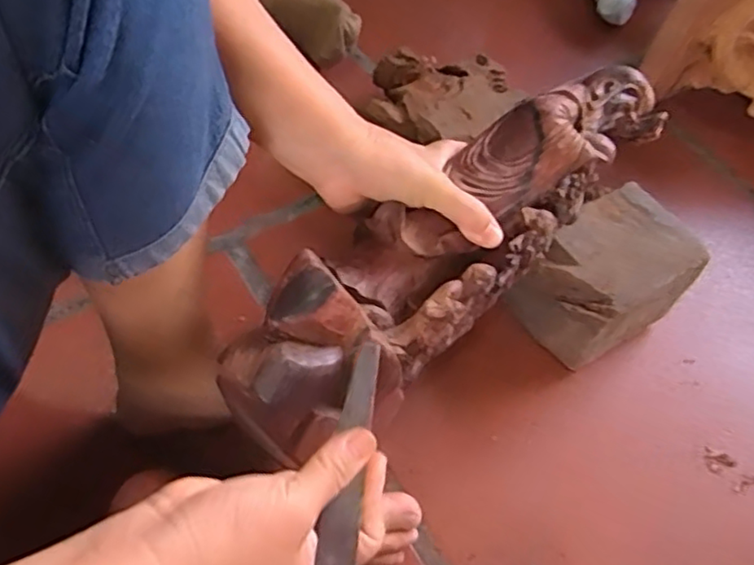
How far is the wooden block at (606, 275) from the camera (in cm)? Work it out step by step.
Edge pixels: (670, 212), (539, 344)
True span ≈ 16.3 cm
Span in pixels = √((670 − 539)² + (344 − 212)²) = 186 px
Focal length ≈ 640 px
Distance = focal length × true span ÷ span in pixels = 640 × 16.3 ÷ 186 = 56.1 cm
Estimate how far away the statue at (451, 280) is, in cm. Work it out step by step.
Edge pixels: (620, 64), (252, 438)
True span ≈ 36.2 cm
Span in pixels = √((620 − 252)² + (438 − 64)²) = 525 px
Distance = focal length × true span ÷ span in pixels = 640 × 36.2 ÷ 525 = 44.1 cm
